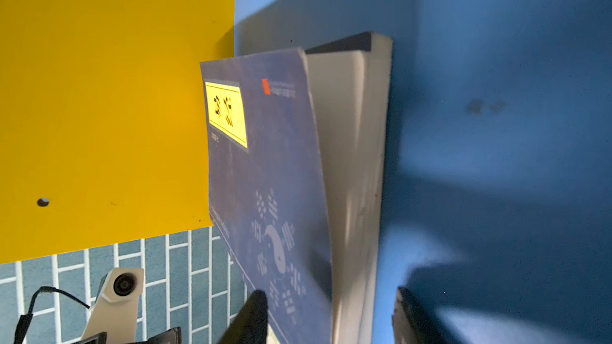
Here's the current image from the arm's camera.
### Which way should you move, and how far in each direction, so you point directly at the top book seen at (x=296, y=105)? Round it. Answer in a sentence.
The alignment correction needed for the top book seen at (x=296, y=105) in the gripper frame is 1 centimetre to the left and 6 centimetres up.

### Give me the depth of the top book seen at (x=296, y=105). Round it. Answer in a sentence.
The distance between the lens and the top book seen at (x=296, y=105) is 9 centimetres.

